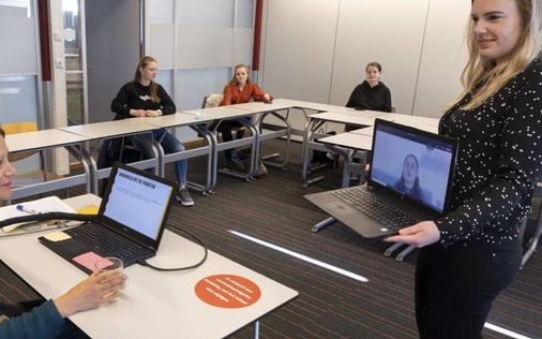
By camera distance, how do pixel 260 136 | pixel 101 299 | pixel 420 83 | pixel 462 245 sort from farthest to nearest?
1. pixel 420 83
2. pixel 260 136
3. pixel 462 245
4. pixel 101 299

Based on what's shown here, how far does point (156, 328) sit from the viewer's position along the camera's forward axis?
1.24 m

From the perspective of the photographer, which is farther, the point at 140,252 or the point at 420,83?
the point at 420,83

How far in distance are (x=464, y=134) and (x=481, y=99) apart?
0.10 metres

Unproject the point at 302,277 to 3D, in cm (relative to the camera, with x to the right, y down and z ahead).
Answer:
(19, 70, 329)

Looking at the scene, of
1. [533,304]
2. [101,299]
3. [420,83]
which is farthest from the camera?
[420,83]

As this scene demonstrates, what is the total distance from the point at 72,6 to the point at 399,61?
4.10m

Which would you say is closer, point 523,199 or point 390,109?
point 523,199

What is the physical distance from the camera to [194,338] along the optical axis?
1.22m

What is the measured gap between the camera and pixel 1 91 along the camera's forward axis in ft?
15.1

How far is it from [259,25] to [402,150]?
6681mm

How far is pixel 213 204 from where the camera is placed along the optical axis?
4.65 metres

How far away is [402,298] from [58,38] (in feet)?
13.1

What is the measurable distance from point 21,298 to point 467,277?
2.37 m

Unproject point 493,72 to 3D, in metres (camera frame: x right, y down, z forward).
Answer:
(0.57, -0.25, 1.44)

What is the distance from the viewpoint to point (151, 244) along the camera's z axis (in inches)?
63.9

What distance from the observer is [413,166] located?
5.19 feet

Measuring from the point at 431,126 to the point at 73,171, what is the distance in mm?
3803

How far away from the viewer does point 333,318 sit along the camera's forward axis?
2.83m

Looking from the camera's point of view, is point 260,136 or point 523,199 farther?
point 260,136

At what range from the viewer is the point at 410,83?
685cm

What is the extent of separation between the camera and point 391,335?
2715 mm

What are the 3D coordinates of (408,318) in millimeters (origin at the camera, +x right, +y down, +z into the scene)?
(749, 837, 2913)
